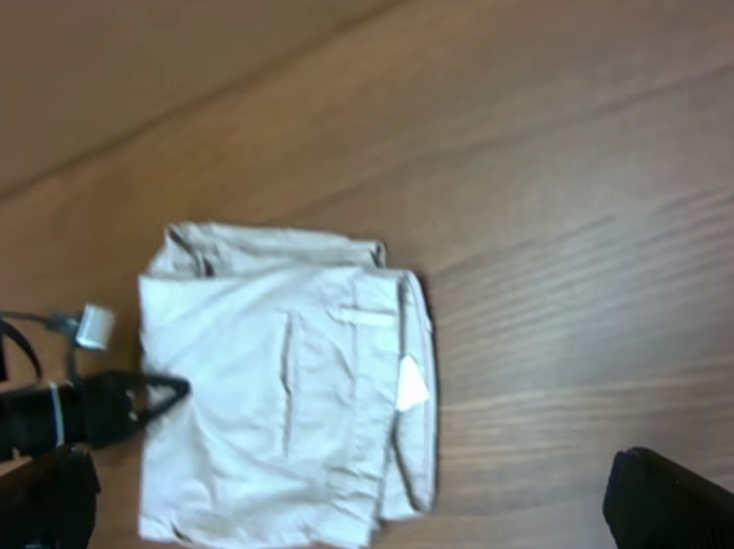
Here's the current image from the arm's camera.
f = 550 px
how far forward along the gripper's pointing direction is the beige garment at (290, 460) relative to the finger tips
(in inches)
That'd be 12.1 in.
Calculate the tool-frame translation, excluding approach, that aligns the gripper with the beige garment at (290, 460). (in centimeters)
You'd move 5.6 cm left and 28.5 cm down.
